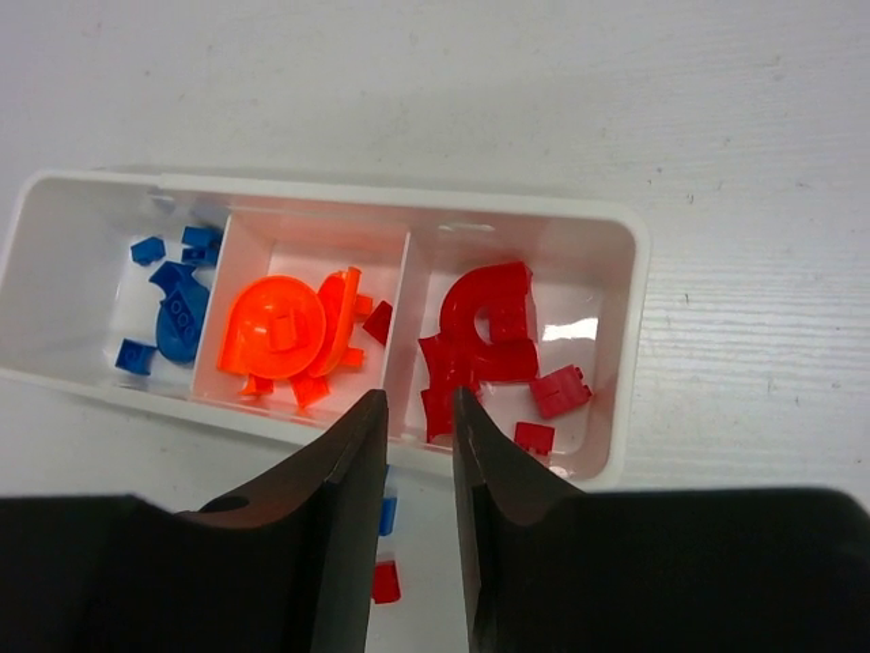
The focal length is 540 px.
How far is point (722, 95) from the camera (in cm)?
23.7
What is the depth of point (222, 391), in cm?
24.5
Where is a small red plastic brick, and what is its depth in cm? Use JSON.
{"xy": [560, 391], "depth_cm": 21.3}
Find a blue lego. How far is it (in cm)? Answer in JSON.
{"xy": [150, 250], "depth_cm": 29.2}
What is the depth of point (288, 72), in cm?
29.9
